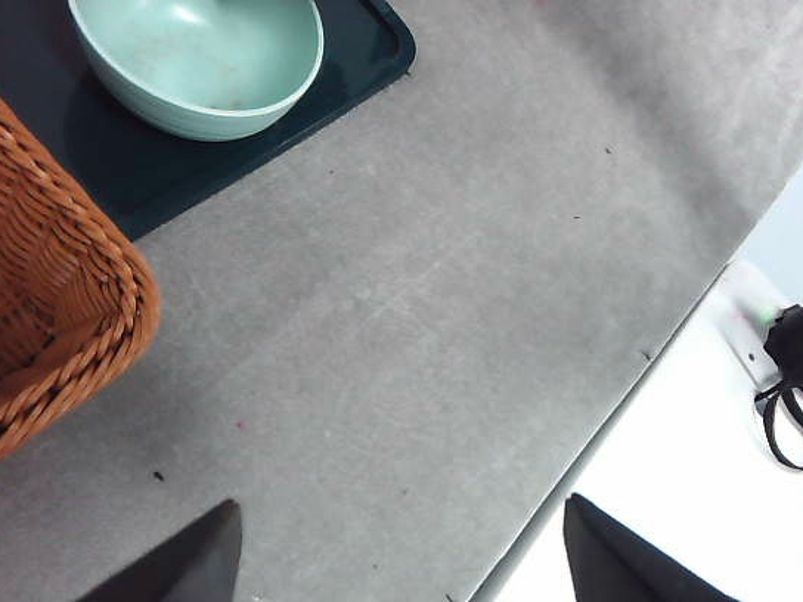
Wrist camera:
The black tray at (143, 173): does the gripper go up or down in its camera picture to point straight at it?
Go up to aim at the black tray.
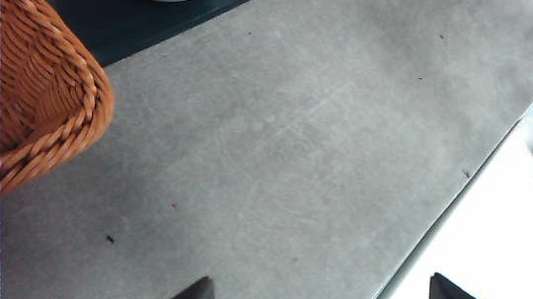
The black tray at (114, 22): does the gripper go up or down in its camera picture to point straight at it?
Go up to aim at the black tray.
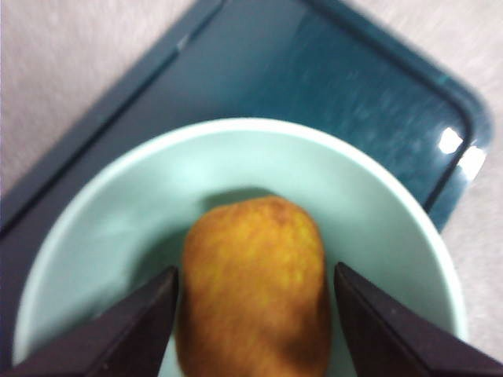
The teal bowl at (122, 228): does the gripper go up or down in its camera picture to point straight at it?
Go up to aim at the teal bowl.
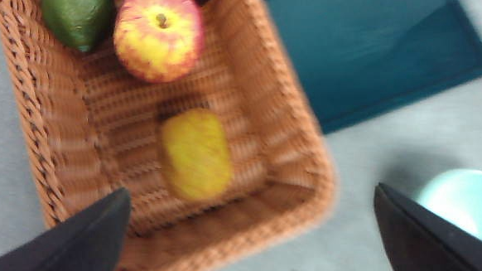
The teal bowl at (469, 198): does the gripper go up or down in its camera picture to point straight at it?
Go down to aim at the teal bowl.
